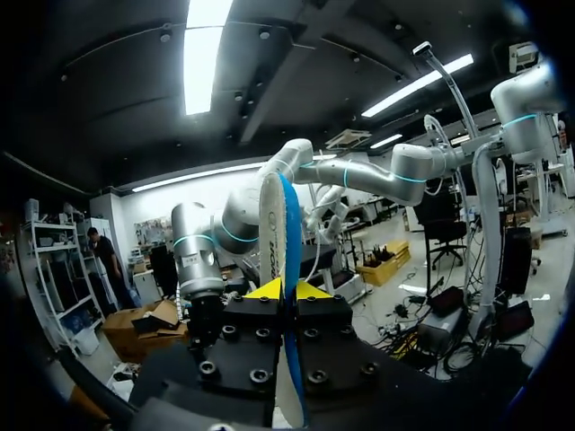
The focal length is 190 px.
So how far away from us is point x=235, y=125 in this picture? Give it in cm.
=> 382.4 cm from the camera.
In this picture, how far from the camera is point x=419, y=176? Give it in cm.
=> The camera is 44.4 cm from point x=419, y=176.
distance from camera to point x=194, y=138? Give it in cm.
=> 377.0 cm from the camera.
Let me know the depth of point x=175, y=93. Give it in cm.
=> It's about 217.6 cm away.
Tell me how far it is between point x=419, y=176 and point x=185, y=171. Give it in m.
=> 4.597 m or so.
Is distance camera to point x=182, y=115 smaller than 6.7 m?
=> Yes
